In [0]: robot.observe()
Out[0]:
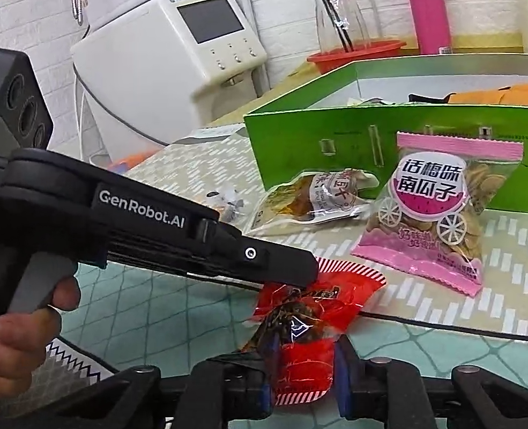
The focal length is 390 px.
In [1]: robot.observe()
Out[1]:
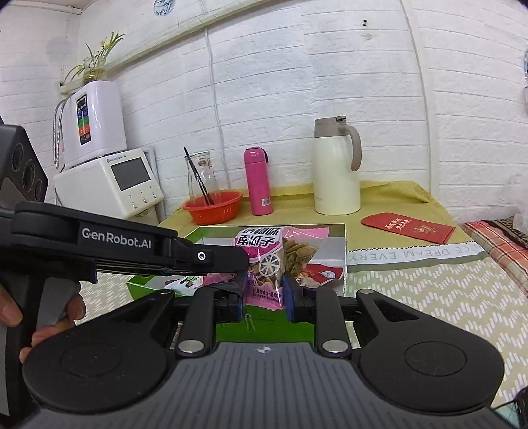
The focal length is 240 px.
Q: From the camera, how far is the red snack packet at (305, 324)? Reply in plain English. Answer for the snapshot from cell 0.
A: I'd estimate 14.3 centimetres.
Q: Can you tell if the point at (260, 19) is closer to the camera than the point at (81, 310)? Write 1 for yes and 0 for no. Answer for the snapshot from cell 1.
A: 0
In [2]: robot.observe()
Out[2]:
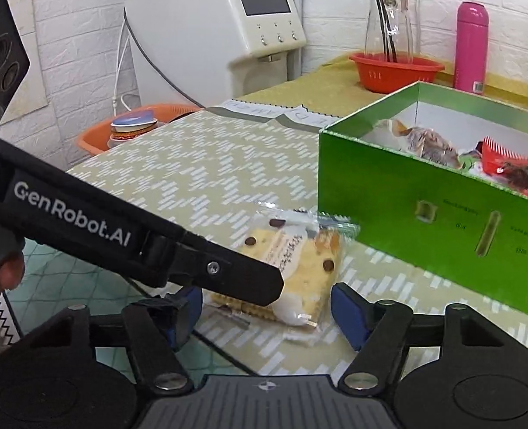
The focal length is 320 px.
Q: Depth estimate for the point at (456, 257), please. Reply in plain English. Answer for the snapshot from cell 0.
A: Roughly 17.7 centimetres from the viewpoint.
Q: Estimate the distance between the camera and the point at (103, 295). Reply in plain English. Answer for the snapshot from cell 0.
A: It's about 27.1 centimetres away.
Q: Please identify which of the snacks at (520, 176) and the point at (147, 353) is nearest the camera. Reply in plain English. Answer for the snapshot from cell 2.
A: Looks like the point at (147, 353).
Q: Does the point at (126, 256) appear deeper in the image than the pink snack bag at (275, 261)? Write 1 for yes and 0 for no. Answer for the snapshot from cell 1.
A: 0
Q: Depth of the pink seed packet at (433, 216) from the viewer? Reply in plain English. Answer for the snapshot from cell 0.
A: Roughly 18.4 centimetres.
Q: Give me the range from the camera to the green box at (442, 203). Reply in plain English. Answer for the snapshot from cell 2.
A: Close to 15.2 centimetres.
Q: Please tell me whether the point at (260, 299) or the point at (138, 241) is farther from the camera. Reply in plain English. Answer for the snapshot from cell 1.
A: The point at (260, 299) lies farther out.
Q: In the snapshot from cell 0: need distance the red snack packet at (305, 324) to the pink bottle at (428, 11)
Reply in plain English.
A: approx 65.7 centimetres
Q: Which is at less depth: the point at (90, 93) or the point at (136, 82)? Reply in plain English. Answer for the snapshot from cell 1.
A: The point at (90, 93) is closer.
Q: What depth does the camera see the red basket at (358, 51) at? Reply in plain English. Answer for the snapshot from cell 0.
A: Roughly 62.0 centimetres from the viewpoint.
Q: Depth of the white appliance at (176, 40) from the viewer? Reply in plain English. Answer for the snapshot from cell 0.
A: 73.6 centimetres from the camera.
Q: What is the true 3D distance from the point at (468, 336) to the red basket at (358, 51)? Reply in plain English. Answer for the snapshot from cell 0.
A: Around 57.7 centimetres.
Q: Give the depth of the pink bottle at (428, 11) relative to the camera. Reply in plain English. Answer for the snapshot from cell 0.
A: The depth is 59.1 centimetres.
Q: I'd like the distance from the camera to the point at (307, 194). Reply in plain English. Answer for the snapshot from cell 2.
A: That's 26.1 centimetres.
